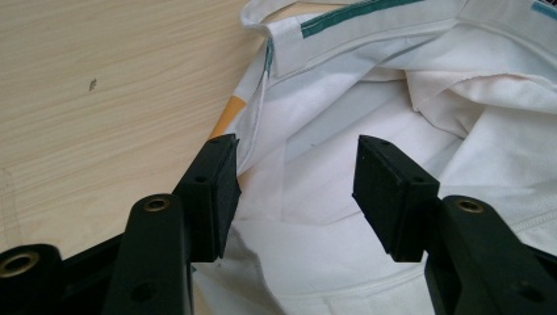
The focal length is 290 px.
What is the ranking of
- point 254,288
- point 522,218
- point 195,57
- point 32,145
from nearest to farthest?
point 254,288
point 522,218
point 32,145
point 195,57

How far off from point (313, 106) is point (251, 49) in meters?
0.145

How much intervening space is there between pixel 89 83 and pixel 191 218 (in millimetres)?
271

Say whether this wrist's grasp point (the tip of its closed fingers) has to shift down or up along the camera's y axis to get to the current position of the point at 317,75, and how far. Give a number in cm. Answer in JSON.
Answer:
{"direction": "up", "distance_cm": 6.7}

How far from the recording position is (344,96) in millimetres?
279

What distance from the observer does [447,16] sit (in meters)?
0.230

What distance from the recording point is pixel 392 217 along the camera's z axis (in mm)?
84

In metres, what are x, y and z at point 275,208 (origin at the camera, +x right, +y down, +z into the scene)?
(-0.001, 0.039, 0.218)

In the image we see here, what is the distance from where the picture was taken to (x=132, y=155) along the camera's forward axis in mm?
241

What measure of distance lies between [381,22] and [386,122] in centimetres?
9.0

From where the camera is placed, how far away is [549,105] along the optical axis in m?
0.197

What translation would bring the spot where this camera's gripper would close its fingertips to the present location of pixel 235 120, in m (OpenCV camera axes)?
(-0.036, -0.030, 0.065)

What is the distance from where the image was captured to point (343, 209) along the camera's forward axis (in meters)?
0.222

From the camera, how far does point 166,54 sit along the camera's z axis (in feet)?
0.995

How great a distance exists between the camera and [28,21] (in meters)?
0.318

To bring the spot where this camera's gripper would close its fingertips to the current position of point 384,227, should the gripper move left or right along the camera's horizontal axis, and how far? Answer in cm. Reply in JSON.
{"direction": "right", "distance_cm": 2.3}

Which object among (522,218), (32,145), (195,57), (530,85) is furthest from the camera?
(195,57)

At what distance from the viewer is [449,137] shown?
258 mm

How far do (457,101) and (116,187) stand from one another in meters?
0.294

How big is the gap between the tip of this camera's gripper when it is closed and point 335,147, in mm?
145

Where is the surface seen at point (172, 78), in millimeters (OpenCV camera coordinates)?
(-106, -80, 288)

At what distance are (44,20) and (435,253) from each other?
434 millimetres

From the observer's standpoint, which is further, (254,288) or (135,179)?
(135,179)

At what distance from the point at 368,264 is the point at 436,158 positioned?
122 mm

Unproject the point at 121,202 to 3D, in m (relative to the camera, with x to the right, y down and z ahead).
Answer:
(-0.121, 0.036, 0.220)

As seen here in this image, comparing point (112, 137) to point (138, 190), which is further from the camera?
point (112, 137)

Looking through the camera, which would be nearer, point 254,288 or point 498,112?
point 254,288
